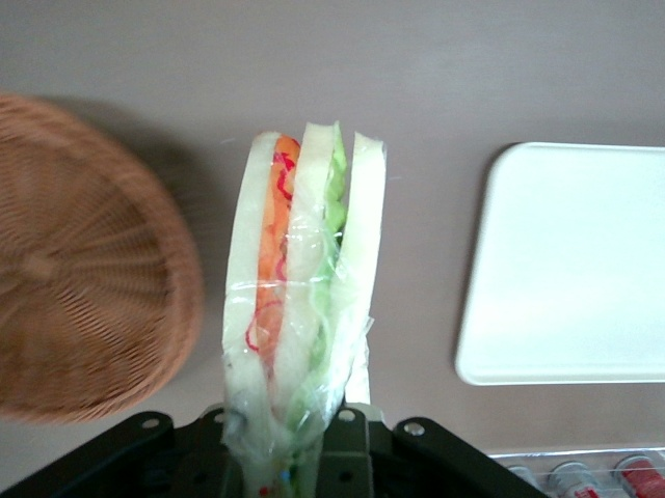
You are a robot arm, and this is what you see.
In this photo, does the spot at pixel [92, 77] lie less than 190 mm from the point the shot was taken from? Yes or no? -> no
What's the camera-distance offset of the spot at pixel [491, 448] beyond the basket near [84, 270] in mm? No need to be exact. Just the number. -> 140
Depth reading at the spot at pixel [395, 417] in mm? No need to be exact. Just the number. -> 474
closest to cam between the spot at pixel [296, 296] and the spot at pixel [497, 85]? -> spot at pixel [296, 296]
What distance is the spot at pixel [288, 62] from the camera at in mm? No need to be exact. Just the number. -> 325
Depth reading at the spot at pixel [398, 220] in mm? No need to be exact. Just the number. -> 383
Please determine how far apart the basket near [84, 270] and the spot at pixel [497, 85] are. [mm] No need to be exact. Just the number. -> 400
